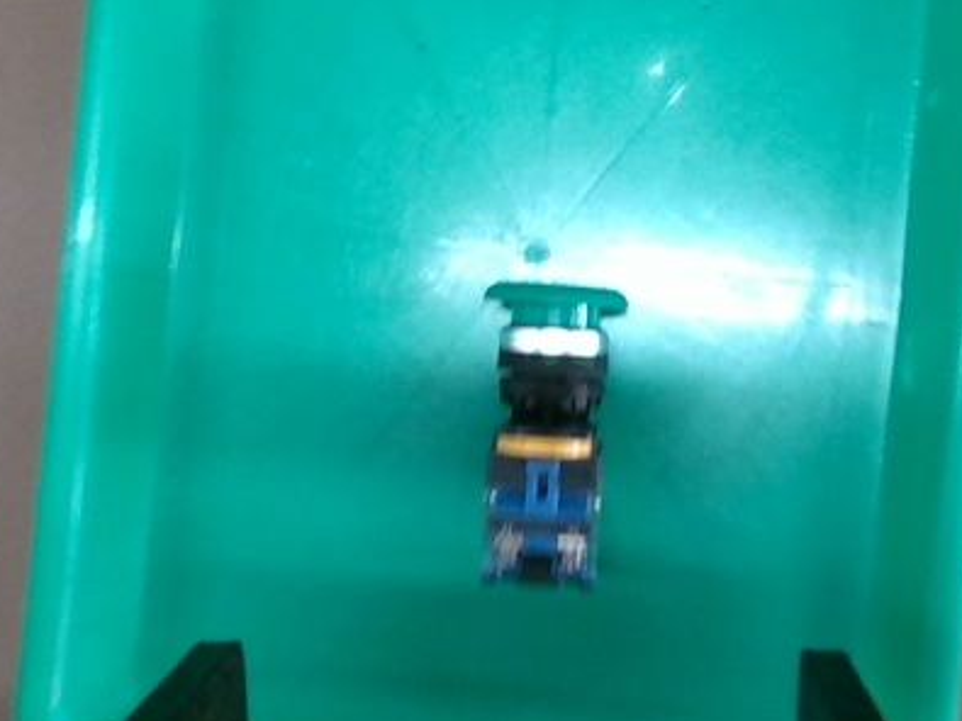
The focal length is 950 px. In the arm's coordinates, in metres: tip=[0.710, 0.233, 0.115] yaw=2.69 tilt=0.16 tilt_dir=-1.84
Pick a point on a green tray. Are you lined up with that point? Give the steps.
Green tray: at (649, 20)
Spot straight below the gripper: (557, 576)
Gap right in the image ≈ 0.026 m
Gap up in the image ≈ 0.154 m
Image right, in the arm's axes = (cos(yaw), sin(yaw)) = (cos(2.69), sin(2.69)) = (-0.900, 0.436)
Image up, in the arm's axes = (-sin(yaw), cos(yaw)) = (-0.436, -0.900)
Move = gap right × image right + gap up × image up = 0.026 × (-0.900, 0.436) + 0.154 × (-0.436, -0.900) = (-0.091, -0.127) m
New position = tip + move = (0.710, 0.233) + (-0.091, -0.127) = (0.619, 0.106) m
Length of the move = √((-0.091)² + (-0.127)²) = 0.156 m
Lined up (within 0.02 m)? 0.156 ≥ 0.02, so no
